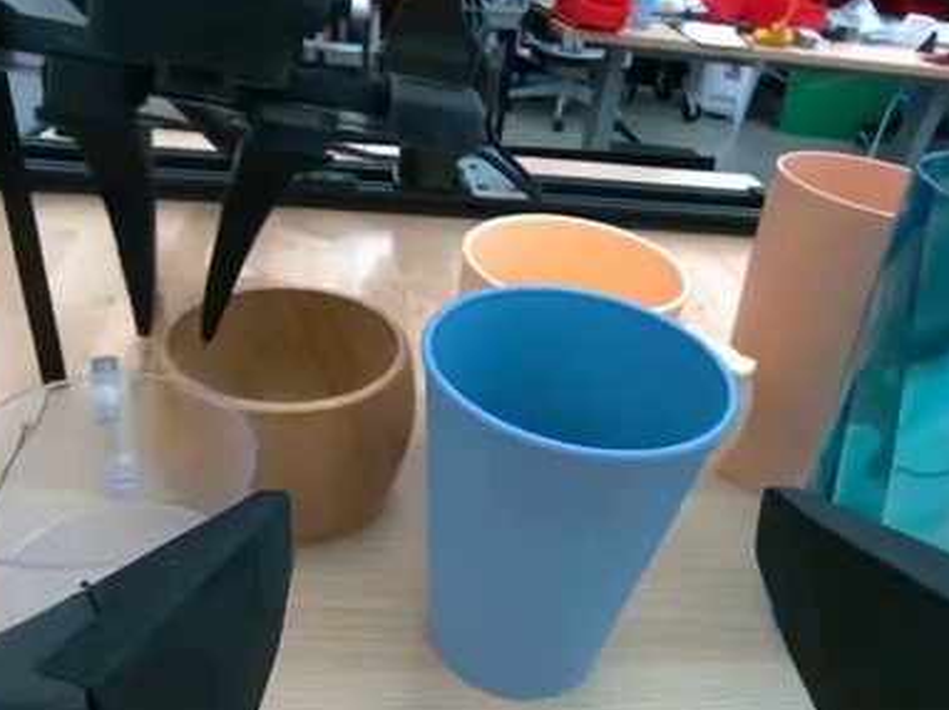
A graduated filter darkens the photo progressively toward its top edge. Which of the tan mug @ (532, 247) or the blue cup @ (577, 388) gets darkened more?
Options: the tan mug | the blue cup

the tan mug

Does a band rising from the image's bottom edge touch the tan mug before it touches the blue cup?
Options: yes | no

no

